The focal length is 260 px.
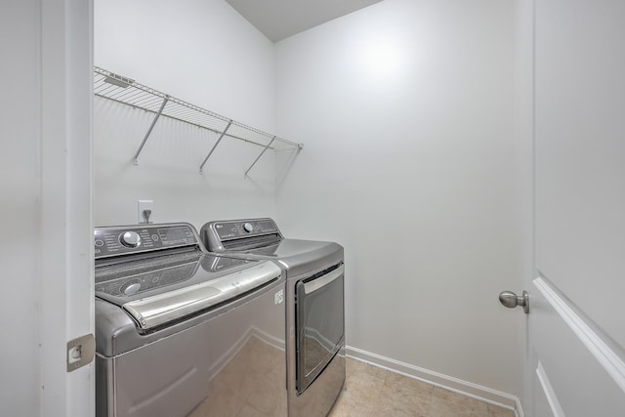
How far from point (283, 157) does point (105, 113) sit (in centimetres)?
139

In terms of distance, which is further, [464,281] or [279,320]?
[464,281]

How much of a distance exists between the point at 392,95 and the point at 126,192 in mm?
1870

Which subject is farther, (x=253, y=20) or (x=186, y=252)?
(x=253, y=20)

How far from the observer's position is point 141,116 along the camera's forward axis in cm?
145

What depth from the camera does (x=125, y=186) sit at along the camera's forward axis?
1381mm

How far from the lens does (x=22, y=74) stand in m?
0.40

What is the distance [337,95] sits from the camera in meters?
2.17

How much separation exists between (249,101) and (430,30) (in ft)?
4.80

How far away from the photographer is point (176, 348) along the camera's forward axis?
715mm

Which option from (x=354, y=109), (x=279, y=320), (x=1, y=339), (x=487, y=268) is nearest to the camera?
(x=1, y=339)

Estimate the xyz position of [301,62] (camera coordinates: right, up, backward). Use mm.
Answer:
(-103, 1340, -2352)

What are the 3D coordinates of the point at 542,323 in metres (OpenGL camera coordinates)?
(0.57, -0.29, -0.64)

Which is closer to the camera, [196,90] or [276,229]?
[196,90]

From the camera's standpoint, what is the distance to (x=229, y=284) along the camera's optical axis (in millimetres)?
889

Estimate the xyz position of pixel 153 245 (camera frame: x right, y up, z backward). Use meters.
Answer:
(-0.79, -0.19, -1.27)

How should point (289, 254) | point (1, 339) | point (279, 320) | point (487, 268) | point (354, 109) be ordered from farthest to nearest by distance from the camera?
point (354, 109), point (487, 268), point (289, 254), point (279, 320), point (1, 339)

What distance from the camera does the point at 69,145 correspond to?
44 cm

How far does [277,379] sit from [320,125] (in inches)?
73.7

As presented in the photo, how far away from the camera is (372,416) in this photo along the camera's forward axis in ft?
5.07

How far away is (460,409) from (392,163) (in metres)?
1.65

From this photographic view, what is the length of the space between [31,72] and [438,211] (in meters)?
1.93

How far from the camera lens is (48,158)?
42 cm
